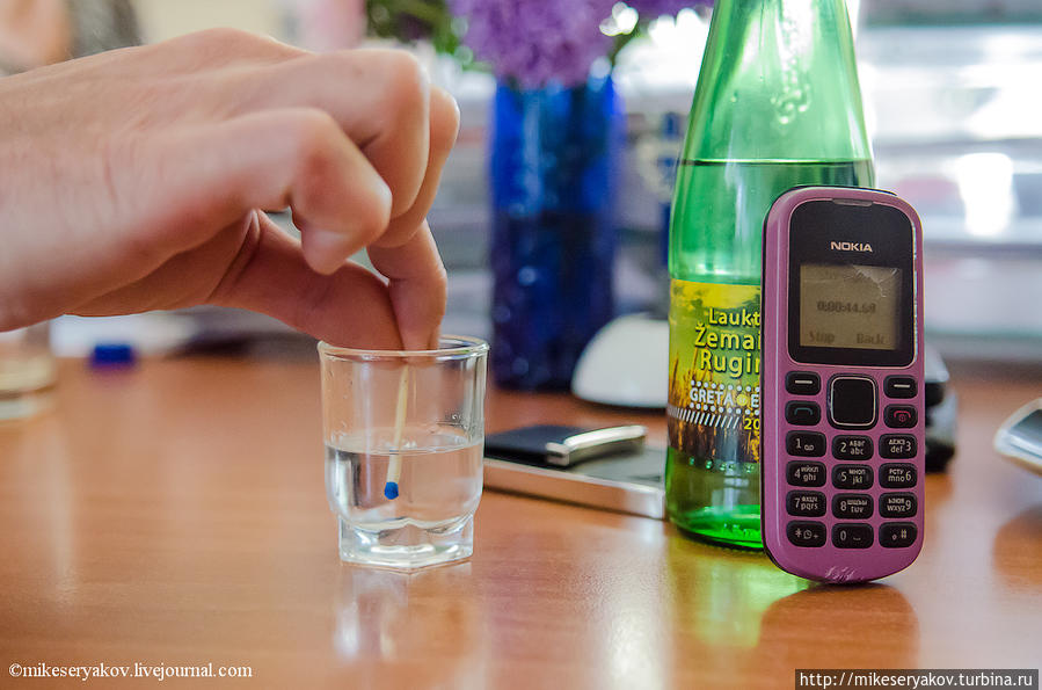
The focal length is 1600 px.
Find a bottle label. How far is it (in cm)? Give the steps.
Position in the image: (715, 371)
Endpoints: (713, 283), (720, 459)
Size in the image = sqrt((720 - 713)^2 + (459 - 283)^2) = 176 px
Real size: about 5.3 cm
Distance = focal length * real size / size in the image = 1600 * 5.3 / 176 = 48.2 cm
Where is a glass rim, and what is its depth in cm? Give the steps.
Position in the image: (437, 353)
Endpoints: (319, 354), (487, 346)
Size in the image = sqrt((487 - 319)^2 + (354 - 346)^2) = 168 px
Real size: about 5.0 cm
Distance = focal length * real size / size in the image = 1600 * 5.0 / 168 = 47.6 cm
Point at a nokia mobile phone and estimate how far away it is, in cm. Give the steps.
Position in the image: (840, 385)
Endpoints: (837, 187), (844, 580)
Size in the image = sqrt((844 - 837)^2 + (580 - 187)^2) = 393 px
Real size: about 11.2 cm
Distance = focal length * real size / size in the image = 1600 * 11.2 / 393 = 45.6 cm
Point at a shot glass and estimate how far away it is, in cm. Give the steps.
Position in the image: (405, 451)
Endpoints: (400, 567), (407, 351)
Size in the image = sqrt((407 - 400)^2 + (567 - 351)^2) = 216 px
Real size: about 6.2 cm
Distance = focal length * real size / size in the image = 1600 * 6.2 / 216 = 45.9 cm
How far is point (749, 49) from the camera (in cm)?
50.6
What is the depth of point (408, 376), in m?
0.460
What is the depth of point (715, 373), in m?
0.477
